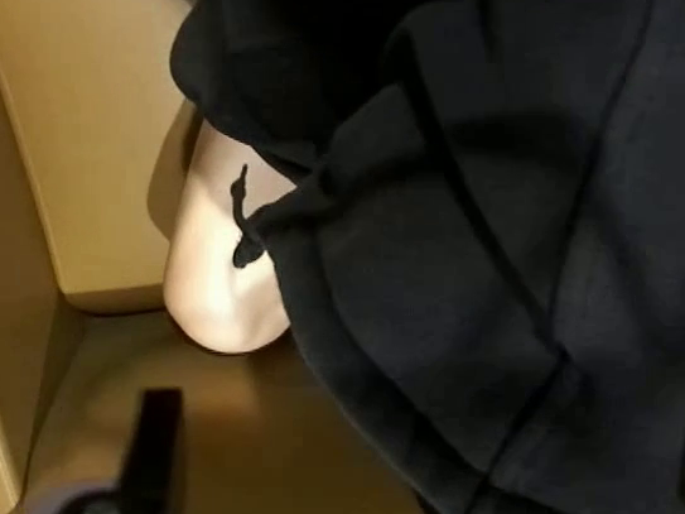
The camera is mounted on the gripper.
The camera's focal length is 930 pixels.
What is the depth value of the surface at (503, 78)? A rough figure will do.
0.28 meters.

Quick check: how far is the surface at (307, 474) from the surface at (601, 248)? A rough figure will do.
I'd say 0.66 meters.

Let me know whether the surface at (307, 474) is farther from the camera than 0.6 meters. Write 1 for yes and 0 for no.
1

Camera-to-surface at (601, 248) range? A rough figure will do.
Looks like 0.26 meters.

Checking: how far is the surface at (124, 15) from my camera right now? A rough figure will do.
That's 0.97 meters.

What's the straight distance from the surface at (8, 510) over to the surface at (503, 78)? A rough figure will do.
That's roughly 0.81 meters.

I want the one farther from the camera, the surface at (75, 190) or the surface at (8, 510).
The surface at (75, 190).

What's the depth of the surface at (106, 68) in this frame? A rough figure will do.
Looks like 0.99 meters.

